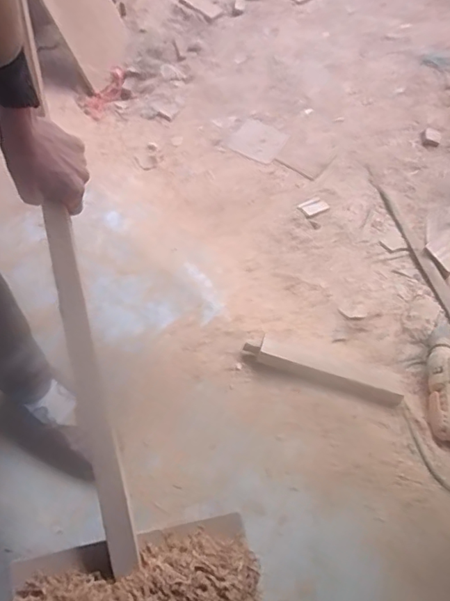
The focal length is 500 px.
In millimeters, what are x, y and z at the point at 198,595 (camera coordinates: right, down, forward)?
(-31, 340, 565)

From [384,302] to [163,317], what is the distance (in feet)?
1.47

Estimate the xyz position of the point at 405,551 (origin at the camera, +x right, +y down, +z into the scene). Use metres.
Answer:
(0.262, 0.364, 0.707)

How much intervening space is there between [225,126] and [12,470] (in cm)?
93.2

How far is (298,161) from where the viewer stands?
123.5cm

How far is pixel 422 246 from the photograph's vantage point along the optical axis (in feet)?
3.58

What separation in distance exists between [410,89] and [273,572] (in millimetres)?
1225

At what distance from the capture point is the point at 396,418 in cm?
83.3

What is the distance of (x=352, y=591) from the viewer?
68.2 cm

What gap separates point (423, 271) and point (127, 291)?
2.032 feet

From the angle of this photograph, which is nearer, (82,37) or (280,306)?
(280,306)

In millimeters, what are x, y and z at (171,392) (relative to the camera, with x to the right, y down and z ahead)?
(-88, 151, 820)

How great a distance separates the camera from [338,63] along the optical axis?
1437mm

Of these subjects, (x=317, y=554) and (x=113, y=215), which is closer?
(x=317, y=554)

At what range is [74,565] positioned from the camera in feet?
1.96

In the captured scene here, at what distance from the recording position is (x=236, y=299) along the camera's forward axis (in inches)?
38.13

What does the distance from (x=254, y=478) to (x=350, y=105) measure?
0.99m

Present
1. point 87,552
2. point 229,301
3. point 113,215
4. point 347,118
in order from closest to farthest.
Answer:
point 87,552, point 229,301, point 113,215, point 347,118

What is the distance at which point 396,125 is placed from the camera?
1271 mm

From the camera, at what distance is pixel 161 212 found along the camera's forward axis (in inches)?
42.67

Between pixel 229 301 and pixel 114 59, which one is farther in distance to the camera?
pixel 114 59

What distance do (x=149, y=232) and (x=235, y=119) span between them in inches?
17.96

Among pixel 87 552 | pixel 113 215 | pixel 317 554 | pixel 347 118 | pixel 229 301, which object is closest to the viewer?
pixel 87 552
